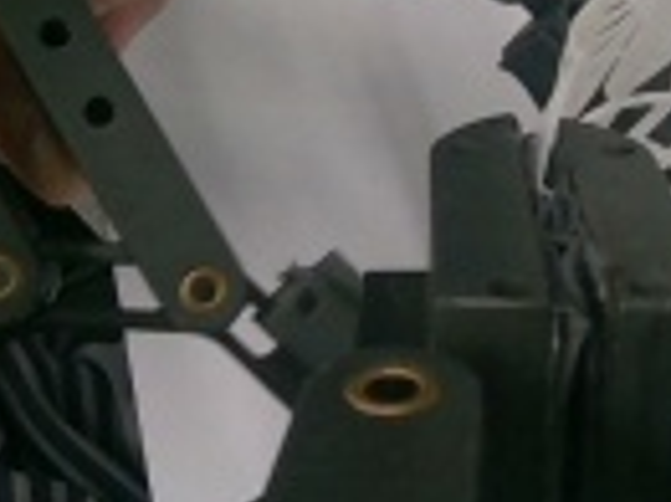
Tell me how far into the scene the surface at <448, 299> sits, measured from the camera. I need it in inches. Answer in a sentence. The distance between the camera and the surface at <448, 299> comes out to 3.1 inches.
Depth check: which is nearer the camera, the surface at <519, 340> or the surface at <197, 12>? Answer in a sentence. Of the surface at <197, 12> and the surface at <519, 340>, the one nearer the lens is the surface at <519, 340>.
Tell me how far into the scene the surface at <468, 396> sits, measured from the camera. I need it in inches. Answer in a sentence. The surface at <468, 396> lies at roughly 2.8 inches from the camera.
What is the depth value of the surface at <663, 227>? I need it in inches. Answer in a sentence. The surface at <663, 227> appears at a camera distance of 3.4 inches.
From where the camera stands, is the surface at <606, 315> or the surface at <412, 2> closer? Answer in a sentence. Measured from the camera, the closer of the surface at <606, 315> and the surface at <412, 2> is the surface at <606, 315>.
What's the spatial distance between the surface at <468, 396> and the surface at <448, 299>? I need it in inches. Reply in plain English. Straight-line distance, the surface at <468, 396> to the surface at <448, 299>: 0.4 inches.
